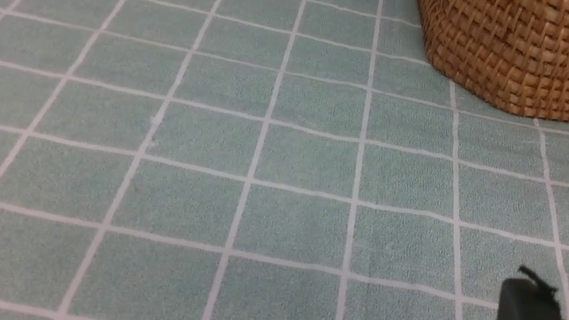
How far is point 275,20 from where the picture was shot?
0.36 metres

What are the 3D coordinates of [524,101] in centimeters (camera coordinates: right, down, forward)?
(12.9, -3.2, 31.9)

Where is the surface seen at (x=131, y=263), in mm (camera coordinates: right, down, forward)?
(-56, 38, 231)

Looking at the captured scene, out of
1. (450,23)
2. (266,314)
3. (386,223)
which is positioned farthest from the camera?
(450,23)

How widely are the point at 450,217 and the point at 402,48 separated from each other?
0.13 metres

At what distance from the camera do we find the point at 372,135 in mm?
301

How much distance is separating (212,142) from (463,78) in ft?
0.48

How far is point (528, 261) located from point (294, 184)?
0.11 metres

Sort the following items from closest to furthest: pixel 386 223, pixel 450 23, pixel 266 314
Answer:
pixel 266 314 → pixel 386 223 → pixel 450 23

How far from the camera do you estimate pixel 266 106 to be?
0.31 metres

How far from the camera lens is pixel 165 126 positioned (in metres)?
0.29

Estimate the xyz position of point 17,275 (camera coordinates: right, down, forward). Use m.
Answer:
(-0.092, 0.040, 0.222)

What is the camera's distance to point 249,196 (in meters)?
0.26

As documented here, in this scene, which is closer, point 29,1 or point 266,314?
point 266,314

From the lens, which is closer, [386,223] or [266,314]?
[266,314]

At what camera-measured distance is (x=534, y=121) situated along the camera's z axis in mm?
328

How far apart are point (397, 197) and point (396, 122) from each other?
5.4cm

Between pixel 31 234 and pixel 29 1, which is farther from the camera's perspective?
pixel 29 1

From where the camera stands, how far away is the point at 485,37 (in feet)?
1.02

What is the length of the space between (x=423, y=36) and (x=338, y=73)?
74 mm

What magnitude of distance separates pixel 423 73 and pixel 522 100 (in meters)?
0.06

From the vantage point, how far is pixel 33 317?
0.693 feet

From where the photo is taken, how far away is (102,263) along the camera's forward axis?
23.0cm
